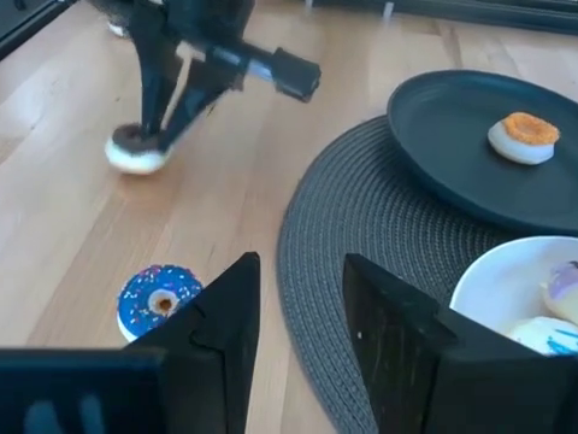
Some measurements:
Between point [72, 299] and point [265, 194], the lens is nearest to point [72, 299].
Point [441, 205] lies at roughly 29.6 centimeters from the camera.
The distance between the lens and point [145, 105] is 26.7 centimeters.
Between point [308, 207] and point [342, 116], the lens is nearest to point [308, 207].
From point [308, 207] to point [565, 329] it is 15.8 centimeters.
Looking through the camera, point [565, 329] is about 19.9 centimeters away.
